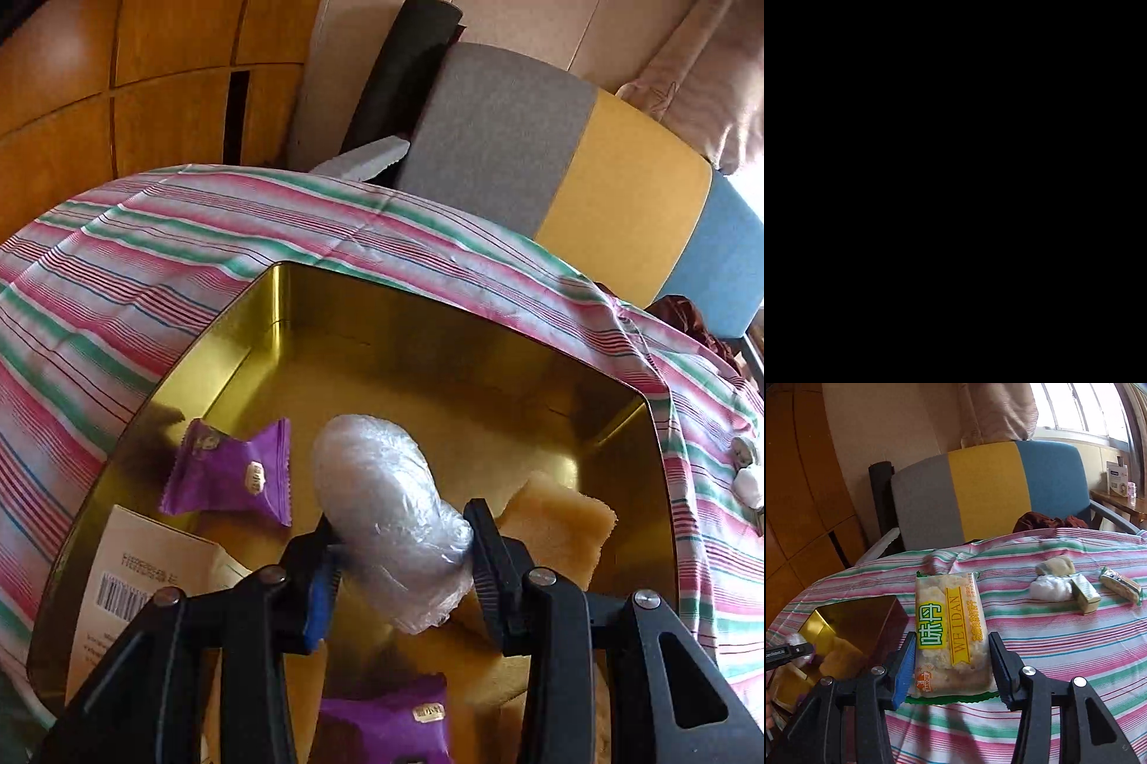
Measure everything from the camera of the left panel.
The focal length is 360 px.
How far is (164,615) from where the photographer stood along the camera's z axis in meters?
0.055

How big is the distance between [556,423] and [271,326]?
21.6 cm

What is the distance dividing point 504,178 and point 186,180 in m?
0.694

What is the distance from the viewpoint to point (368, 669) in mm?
126

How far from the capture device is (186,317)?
9.51 inches

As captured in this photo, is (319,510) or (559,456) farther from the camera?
(559,456)

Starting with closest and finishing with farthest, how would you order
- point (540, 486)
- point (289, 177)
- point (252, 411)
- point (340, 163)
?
point (540, 486) < point (252, 411) < point (289, 177) < point (340, 163)

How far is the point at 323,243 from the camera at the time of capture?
0.332m

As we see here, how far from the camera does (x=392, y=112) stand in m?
0.768

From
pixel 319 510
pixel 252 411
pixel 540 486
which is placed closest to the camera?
pixel 540 486

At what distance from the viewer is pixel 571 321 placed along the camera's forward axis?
0.337 m

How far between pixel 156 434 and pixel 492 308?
0.924ft

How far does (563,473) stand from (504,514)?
9.6 cm

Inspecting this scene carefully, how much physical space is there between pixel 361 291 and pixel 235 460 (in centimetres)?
13.1

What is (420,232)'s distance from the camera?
1.225 ft

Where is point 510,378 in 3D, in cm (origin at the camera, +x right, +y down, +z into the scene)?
(8.9, -0.3, 24.1)

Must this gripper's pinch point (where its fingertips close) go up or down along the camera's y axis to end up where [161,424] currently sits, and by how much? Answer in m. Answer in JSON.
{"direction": "up", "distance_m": 0.027}

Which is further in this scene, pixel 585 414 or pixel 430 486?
pixel 585 414

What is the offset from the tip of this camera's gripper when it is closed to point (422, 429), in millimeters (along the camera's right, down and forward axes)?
(17, -17, 92)

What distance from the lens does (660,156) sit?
55.8cm

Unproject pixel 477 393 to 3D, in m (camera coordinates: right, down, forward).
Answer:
(0.067, 0.007, 0.246)

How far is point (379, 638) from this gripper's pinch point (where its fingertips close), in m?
0.075

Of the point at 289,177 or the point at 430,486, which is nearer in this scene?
the point at 430,486

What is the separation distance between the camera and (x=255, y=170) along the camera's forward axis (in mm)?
417

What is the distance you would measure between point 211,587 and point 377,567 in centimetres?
5.7

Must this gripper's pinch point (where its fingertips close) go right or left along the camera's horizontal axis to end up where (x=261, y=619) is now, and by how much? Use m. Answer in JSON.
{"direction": "left", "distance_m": 0.033}

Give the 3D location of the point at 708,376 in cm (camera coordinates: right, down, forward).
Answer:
(42.5, -1.9, 32.7)
